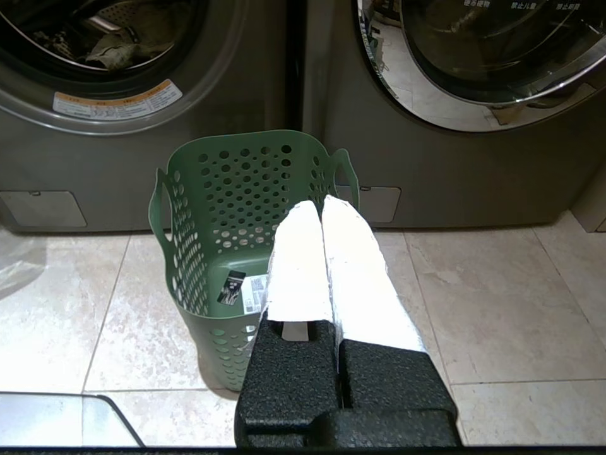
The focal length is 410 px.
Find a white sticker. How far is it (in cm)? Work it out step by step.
Position in the image: (137, 106)
Opposite edges: (54, 110), (182, 95)
Size in pixels = sqrt((182 - 54)**2 + (110 - 95)**2) = 129 px
Real size ~ 23.4 cm
Depth = focal length * real size / size in pixels = 410 * 23.4 / 129 = 74.4 cm
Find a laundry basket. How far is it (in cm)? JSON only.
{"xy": [238, 177], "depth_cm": 80.7}
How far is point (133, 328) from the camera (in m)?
0.825
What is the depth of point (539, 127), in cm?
78.8
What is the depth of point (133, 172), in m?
0.858
